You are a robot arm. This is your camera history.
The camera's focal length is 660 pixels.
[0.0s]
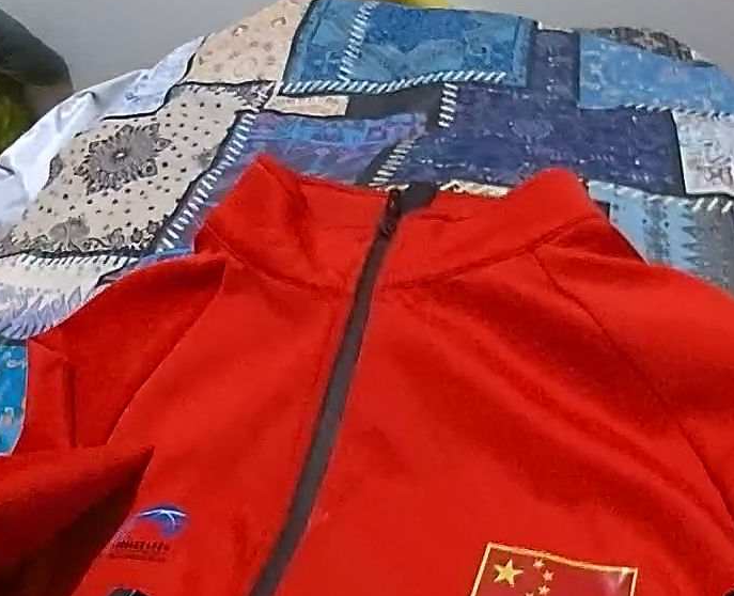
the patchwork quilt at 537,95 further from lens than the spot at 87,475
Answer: yes
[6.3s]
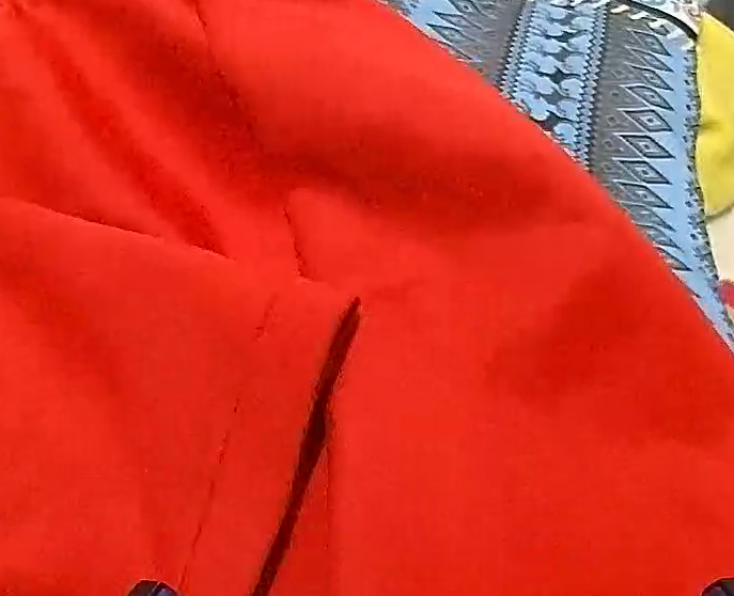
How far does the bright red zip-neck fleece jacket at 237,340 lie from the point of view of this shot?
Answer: Roughly 139 mm.
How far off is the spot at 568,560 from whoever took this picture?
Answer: It's 114 mm away.
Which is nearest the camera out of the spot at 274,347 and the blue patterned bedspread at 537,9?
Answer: The spot at 274,347 is closer.
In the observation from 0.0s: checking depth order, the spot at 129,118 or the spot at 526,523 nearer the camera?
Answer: The spot at 526,523 is closer.
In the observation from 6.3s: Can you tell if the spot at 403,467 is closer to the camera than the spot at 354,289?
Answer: yes
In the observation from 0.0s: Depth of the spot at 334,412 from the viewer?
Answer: 302 mm.
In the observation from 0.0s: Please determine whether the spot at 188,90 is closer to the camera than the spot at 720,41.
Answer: yes
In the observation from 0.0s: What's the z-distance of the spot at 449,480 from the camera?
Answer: The camera is 258 mm from the spot at 449,480.
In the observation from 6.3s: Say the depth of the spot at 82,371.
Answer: Its depth is about 137 mm.
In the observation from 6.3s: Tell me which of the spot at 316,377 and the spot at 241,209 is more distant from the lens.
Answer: The spot at 241,209, it's more distant.
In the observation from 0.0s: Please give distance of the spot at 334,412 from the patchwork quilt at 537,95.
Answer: I get 429 mm.
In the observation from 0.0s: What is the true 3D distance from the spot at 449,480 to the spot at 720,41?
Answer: Roughly 1448 mm in a straight line.
